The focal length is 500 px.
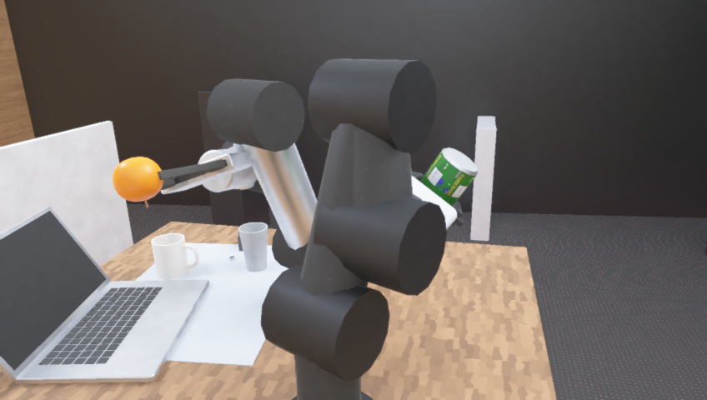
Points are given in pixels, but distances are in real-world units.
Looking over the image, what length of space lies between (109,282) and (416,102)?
85.5cm

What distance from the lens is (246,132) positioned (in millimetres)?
754

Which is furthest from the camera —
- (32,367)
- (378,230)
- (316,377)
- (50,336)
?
(50,336)

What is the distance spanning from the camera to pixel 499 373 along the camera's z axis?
0.810 meters

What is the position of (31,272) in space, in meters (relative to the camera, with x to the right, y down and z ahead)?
(-0.596, 0.135, 0.933)

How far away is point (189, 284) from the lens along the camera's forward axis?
109.3 centimetres

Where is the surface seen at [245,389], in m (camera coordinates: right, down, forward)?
(-0.168, 0.296, 0.787)

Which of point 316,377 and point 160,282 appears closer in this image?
point 316,377

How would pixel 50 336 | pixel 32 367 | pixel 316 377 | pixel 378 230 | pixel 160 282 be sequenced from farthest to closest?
1. pixel 160 282
2. pixel 50 336
3. pixel 32 367
4. pixel 316 377
5. pixel 378 230

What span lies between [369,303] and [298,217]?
0.322 meters

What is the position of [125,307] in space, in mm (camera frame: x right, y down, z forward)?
(-453, 215, 1003)

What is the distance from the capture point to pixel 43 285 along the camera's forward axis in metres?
0.945

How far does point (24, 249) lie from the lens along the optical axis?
94.6cm

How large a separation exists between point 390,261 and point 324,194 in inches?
4.79

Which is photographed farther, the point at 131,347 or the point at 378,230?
the point at 131,347

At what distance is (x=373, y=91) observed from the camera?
0.559 meters

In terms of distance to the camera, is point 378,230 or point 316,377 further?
point 316,377

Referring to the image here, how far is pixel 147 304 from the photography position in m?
1.014

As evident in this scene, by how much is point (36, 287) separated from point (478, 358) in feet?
2.636

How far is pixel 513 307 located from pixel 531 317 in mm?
46

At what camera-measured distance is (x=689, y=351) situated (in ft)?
7.849

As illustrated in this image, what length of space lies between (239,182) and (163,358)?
321mm

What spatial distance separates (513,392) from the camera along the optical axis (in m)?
0.768
